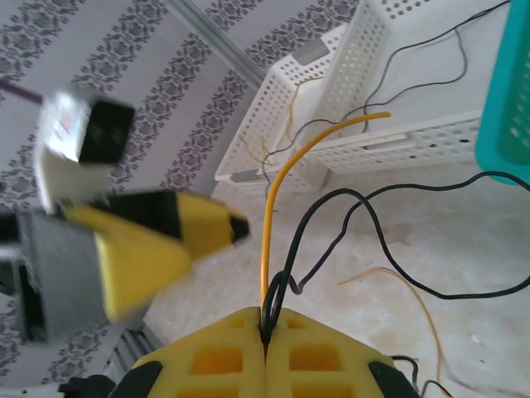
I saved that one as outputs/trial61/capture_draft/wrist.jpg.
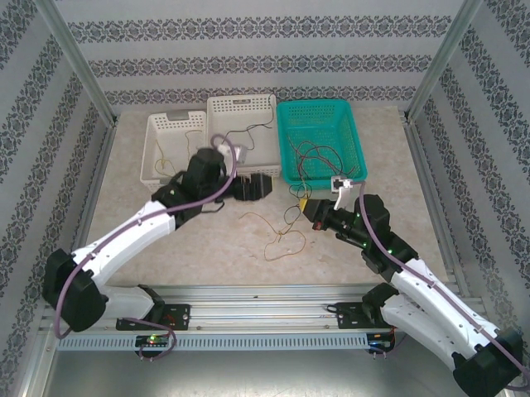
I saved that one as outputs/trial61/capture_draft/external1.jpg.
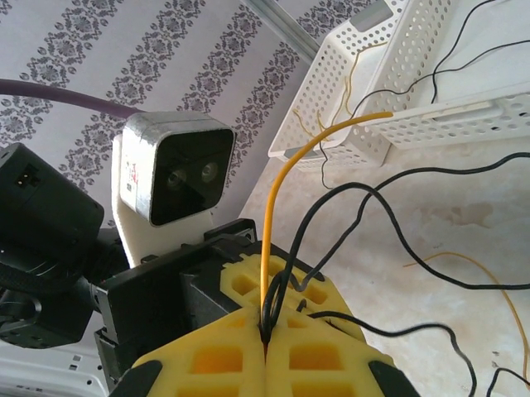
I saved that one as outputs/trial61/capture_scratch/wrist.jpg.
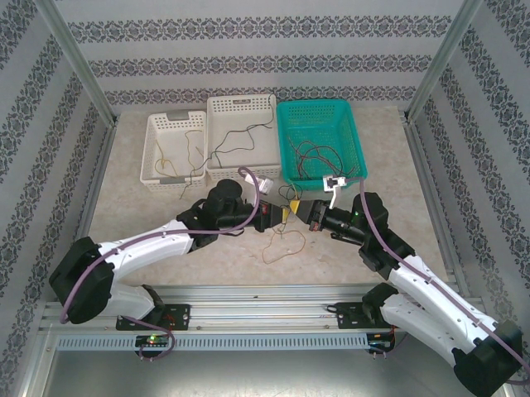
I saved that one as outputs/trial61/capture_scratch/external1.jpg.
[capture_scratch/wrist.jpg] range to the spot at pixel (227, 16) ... 77.3 cm
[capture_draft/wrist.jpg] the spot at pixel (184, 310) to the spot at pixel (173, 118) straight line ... 45.4 cm
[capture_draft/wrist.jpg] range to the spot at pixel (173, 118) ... 79.7 cm
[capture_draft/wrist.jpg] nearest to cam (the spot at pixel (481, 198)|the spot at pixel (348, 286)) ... the spot at pixel (481, 198)
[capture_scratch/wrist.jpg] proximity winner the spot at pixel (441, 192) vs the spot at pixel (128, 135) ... the spot at pixel (128, 135)
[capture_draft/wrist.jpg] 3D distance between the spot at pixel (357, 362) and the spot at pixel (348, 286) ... 32.2 cm
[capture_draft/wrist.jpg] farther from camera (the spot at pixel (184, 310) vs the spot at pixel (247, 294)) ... the spot at pixel (184, 310)
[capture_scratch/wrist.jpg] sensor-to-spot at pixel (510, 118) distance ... 29.6 cm
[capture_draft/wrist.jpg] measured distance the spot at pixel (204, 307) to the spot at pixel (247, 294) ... 11.1 cm
